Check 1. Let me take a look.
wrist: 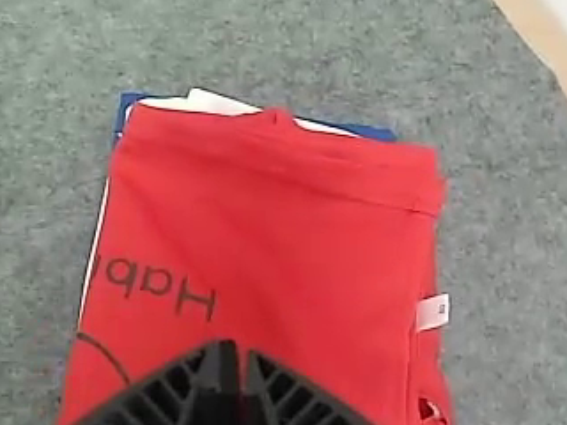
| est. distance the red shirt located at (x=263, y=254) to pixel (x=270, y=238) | 0.8cm |
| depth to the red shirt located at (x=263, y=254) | 35.1cm |
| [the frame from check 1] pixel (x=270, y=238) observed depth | 35.4cm |
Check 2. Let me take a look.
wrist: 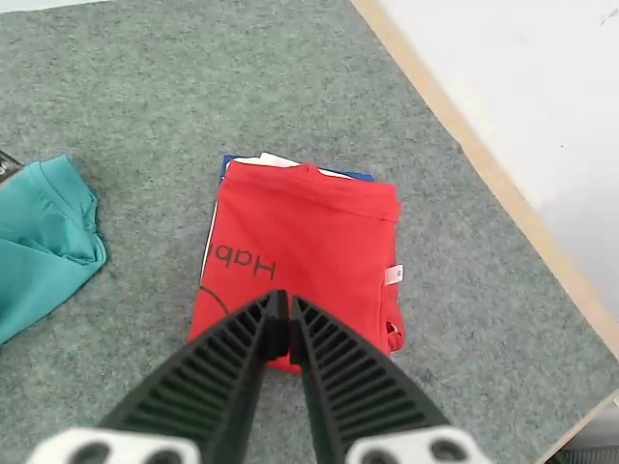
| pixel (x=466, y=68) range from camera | 52.9cm |
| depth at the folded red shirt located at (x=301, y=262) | 34.5cm |
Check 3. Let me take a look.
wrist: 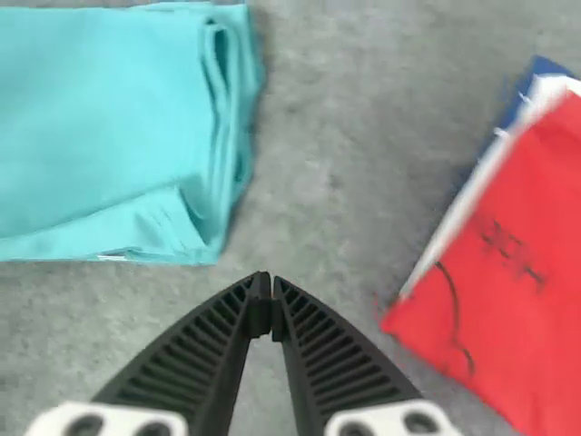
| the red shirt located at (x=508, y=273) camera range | 21.9cm |
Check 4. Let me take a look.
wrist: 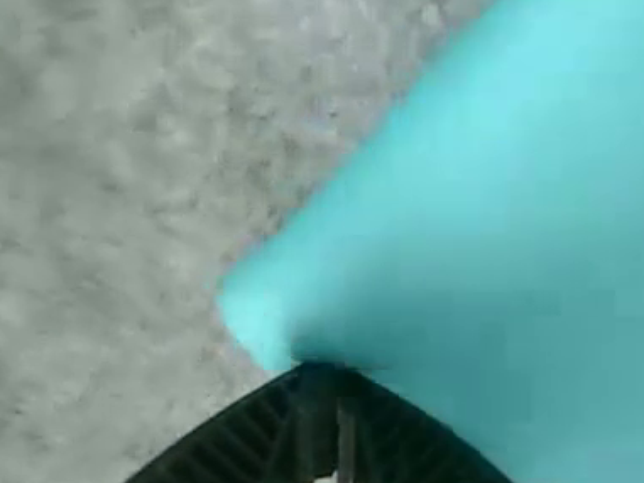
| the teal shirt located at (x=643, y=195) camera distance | 11.2cm |
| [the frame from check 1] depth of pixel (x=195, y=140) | 36.2cm |
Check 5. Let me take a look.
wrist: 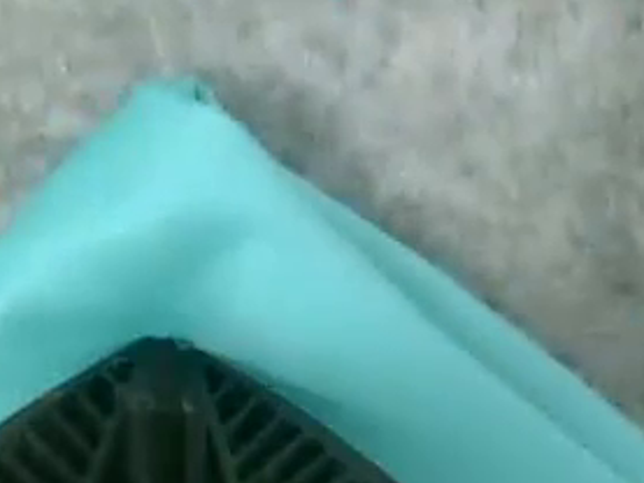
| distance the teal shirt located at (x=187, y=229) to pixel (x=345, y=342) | 2.3cm |
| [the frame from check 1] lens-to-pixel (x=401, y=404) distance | 32.2cm |
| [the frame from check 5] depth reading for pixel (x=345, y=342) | 12.1cm |
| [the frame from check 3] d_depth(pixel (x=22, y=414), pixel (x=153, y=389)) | 16.2cm |
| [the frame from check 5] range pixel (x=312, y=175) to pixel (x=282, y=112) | 0.9cm |
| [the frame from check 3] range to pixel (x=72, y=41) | 23.1cm |
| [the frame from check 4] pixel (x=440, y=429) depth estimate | 11.2cm |
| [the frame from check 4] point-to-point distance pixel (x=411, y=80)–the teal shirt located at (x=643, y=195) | 4.0cm |
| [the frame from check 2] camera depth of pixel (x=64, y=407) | 29.8cm |
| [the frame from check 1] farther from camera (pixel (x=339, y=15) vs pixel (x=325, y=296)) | pixel (x=339, y=15) |
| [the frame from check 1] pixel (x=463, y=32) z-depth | 51.4cm |
